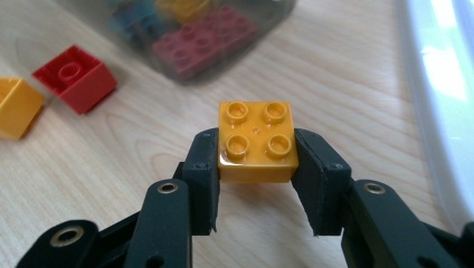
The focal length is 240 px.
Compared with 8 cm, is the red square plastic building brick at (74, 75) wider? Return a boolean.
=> False
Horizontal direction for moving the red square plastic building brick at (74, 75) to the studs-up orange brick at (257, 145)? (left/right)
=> Right.
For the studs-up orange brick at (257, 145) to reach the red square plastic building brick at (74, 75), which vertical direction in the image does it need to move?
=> Up.
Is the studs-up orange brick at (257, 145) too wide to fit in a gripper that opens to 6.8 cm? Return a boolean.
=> False
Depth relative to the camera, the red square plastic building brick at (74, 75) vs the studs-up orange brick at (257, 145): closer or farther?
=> Farther.
